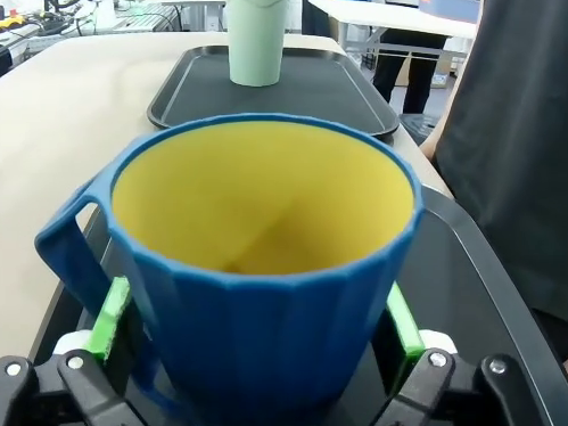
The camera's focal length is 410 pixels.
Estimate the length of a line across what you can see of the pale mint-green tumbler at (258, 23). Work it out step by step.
Actual span ≈ 7.1 cm
Opposite edges: (228, 23), (285, 23)
Span in the image = 285 - 228 = 57 px
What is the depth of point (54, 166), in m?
0.345
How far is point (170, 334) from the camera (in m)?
0.086
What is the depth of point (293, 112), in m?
0.453
